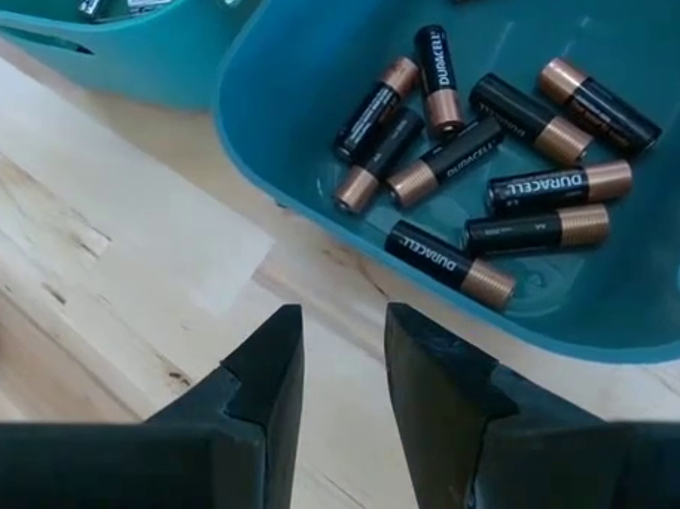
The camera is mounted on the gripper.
Please tell me how long the black-and-copper battery located at x=524, y=116 is. Answer in inches.
Answer: 2 inches.
How much is the distance from the black-and-copper battery located at x=524, y=116 to the small rigid copper-and-black cylindrical battery located at x=396, y=85, in inches?
Answer: 2 inches.
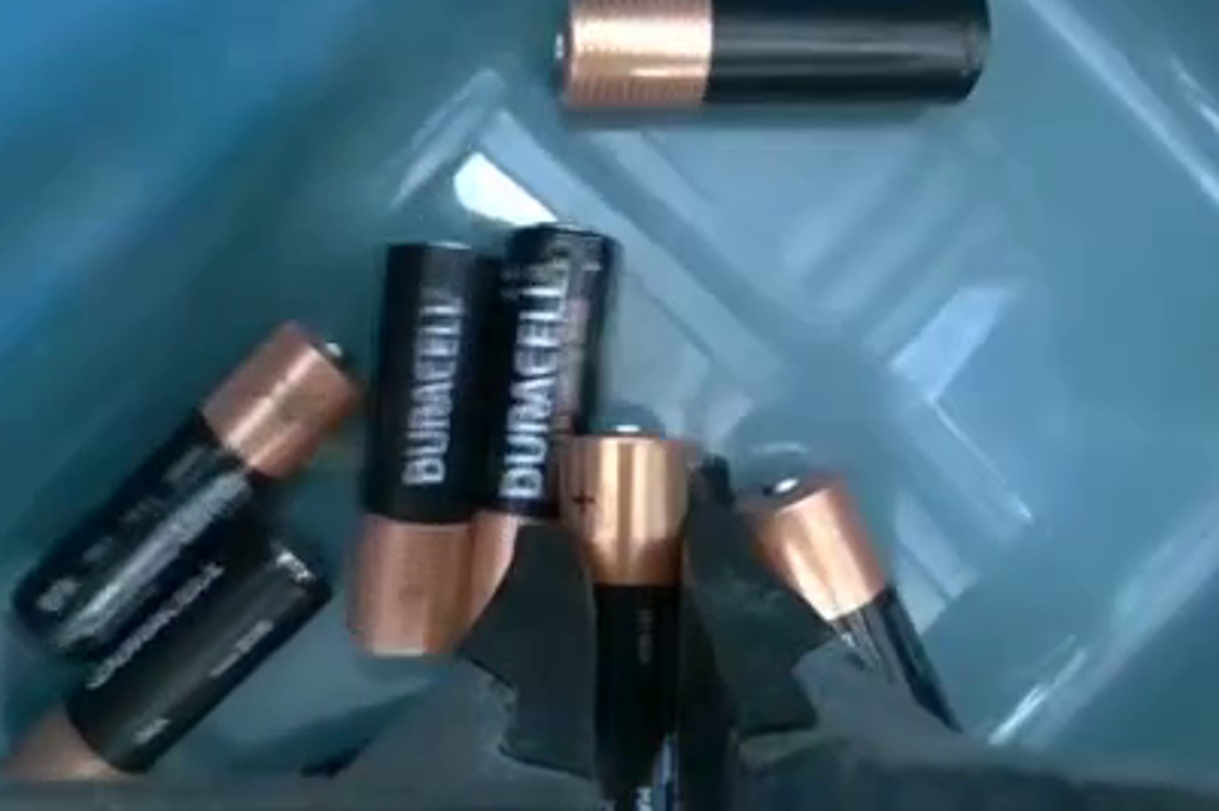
Please tell me how long the small rigid copper-and-black cylindrical battery located at x=442, y=277 is. Answer in inches.
Answer: 2 inches.
